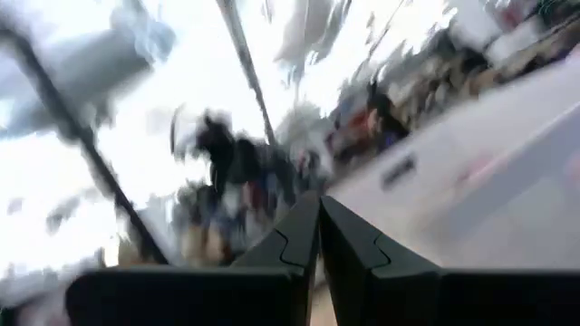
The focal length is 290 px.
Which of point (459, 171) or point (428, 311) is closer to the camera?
point (428, 311)

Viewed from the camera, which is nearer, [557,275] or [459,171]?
[557,275]

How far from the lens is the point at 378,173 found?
561mm

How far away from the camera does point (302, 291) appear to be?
0.034 metres

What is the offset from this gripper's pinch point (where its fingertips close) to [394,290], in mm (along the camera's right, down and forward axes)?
(6, 2, -62)

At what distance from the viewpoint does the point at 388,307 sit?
4.9cm

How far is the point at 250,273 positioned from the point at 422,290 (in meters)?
0.023

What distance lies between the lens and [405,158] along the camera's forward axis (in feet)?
1.856

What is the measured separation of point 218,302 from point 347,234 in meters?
0.045

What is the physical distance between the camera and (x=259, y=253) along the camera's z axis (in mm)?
64

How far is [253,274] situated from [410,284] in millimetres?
24

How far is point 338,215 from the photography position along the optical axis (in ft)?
0.277

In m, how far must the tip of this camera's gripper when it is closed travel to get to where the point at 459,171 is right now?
0.546

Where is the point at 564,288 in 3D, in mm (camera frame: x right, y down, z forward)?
(32, 15, 34)

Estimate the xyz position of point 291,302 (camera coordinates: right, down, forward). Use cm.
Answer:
(0.0, 1.7, 3.5)

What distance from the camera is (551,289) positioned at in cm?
3.4

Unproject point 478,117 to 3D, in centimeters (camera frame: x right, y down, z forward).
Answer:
(31.9, -8.0, 49.3)

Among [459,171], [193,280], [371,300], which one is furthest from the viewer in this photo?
[459,171]

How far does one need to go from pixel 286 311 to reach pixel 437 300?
18mm

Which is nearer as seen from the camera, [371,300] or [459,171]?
[371,300]

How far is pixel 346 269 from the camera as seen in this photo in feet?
0.228

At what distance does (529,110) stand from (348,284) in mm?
484

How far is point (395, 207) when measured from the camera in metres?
0.549

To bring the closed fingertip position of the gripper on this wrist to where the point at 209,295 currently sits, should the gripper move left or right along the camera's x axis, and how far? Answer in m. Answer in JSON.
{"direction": "left", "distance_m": 0.020}

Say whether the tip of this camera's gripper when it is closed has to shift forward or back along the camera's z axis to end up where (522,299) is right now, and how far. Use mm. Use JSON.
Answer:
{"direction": "back", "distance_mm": 74}

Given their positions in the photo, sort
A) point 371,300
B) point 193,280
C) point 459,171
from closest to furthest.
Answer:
point 193,280 → point 371,300 → point 459,171

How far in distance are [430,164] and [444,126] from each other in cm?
8.0
